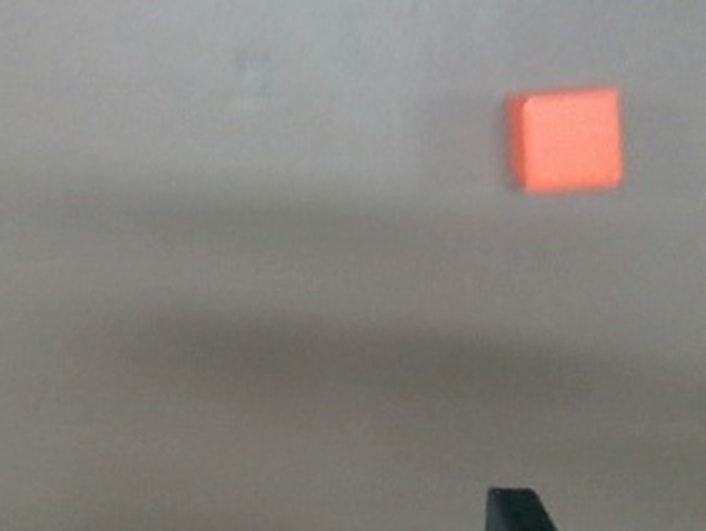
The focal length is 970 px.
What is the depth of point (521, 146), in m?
0.522
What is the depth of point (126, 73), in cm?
56.4
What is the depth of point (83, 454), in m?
0.594
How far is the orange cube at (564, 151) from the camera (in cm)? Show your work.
True span ≈ 5.3 cm
Opposite edges: (561, 92), (567, 192)
Span in the image = √((567 − 561)² + (192 − 92)²) = 100 px
Distance from the camera = focal length × true span / span in the image = 970 × 5.3 / 100 = 51.4 cm
